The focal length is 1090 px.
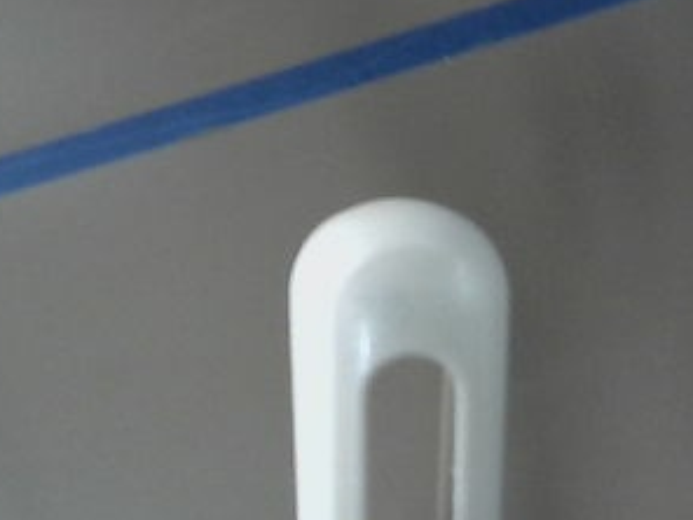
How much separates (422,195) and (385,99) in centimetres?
2.7

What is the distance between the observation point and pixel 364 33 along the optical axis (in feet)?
0.919

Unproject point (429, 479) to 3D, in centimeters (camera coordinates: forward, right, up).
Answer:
(27.0, 2.0, -5.4)

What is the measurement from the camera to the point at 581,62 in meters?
0.279

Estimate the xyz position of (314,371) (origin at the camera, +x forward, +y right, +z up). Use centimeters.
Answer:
(12.8, -0.4, -1.3)

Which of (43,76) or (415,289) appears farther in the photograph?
(43,76)

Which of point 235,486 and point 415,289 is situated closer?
point 415,289

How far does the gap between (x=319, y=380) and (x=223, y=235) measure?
0.151 meters

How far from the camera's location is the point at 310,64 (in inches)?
11.00

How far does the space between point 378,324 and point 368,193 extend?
5.97 inches

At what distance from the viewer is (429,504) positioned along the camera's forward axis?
10.60 inches

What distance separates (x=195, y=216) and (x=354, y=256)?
15.4 centimetres

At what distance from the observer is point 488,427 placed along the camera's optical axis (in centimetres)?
13.1

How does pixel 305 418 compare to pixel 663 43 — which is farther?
pixel 663 43

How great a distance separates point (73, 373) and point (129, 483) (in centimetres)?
3.1

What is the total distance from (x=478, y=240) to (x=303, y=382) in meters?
0.027

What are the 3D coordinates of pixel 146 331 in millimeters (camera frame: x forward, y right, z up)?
(273, -51, -18)

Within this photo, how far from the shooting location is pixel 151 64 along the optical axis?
28.0 cm

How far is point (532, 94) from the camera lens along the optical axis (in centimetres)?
27.8

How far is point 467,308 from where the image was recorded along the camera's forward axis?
12.8cm

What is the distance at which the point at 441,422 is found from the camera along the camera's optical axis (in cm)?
27.0
